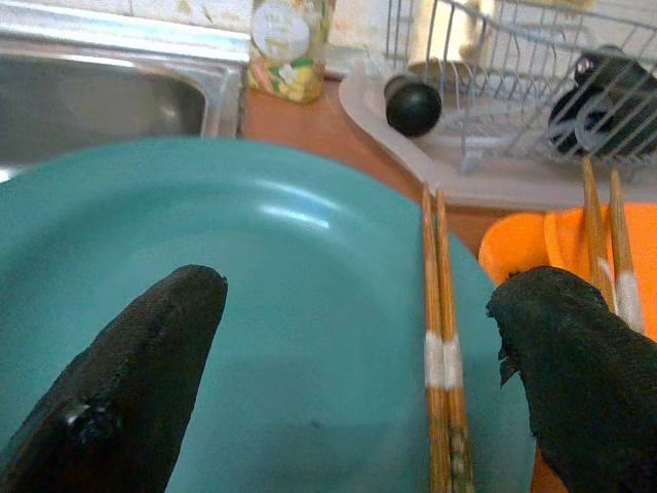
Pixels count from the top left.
- Point 488,188: less than 14cm from camera?
- No
- What distance separates point 14,324 from the camera?
- 15.1cm
- Length of the straight line joining point 488,188 and point 195,229?
- 21.5cm
- depth from camera for point 106,63
- 42.6cm
- Estimate depth: point 607,258.
- 17.5cm
- Of point 195,229 and point 497,147, which one is farther from the camera?
- Point 497,147
- What distance is point 301,140 from the camera at?
- 36.4cm
- how far point 607,258 from point 14,324
- 23.7cm
